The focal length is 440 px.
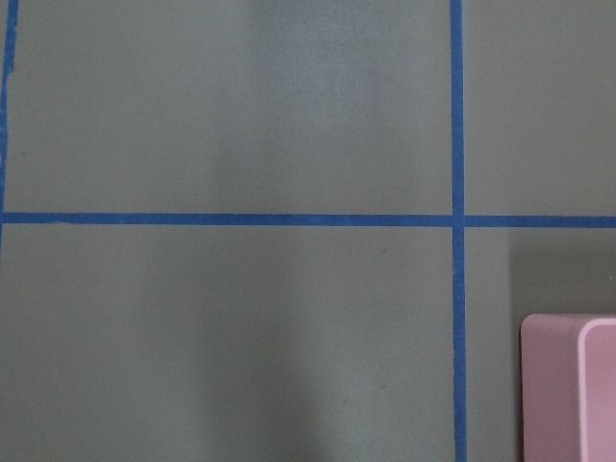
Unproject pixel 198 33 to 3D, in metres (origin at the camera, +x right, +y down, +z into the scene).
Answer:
(-0.099, -0.176, 0.399)

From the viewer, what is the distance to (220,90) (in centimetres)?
39.4

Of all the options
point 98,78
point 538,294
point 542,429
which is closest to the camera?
point 542,429

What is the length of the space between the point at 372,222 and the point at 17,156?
32.1 cm

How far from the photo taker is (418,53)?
15.43 inches

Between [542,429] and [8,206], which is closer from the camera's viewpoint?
[542,429]

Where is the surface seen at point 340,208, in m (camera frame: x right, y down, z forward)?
(0.027, -0.018, 0.384)

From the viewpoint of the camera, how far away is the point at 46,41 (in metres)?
0.403

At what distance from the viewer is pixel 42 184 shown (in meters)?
0.393

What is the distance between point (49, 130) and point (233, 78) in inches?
6.72

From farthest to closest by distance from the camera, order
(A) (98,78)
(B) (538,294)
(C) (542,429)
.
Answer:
(A) (98,78)
(B) (538,294)
(C) (542,429)

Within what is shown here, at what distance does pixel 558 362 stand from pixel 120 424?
34.4cm

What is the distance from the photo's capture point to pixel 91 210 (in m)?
0.390

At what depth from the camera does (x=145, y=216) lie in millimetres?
389

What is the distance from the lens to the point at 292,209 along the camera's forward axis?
15.17 inches

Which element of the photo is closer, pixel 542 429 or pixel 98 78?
pixel 542 429

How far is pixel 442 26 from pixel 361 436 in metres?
0.360

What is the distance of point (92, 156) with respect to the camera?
15.49 inches

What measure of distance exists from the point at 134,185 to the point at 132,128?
51 mm

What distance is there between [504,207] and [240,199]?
0.746 feet

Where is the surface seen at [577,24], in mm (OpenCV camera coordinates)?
(236, -181, 390)

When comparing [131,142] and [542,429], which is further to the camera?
[131,142]

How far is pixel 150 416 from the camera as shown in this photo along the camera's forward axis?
376 millimetres
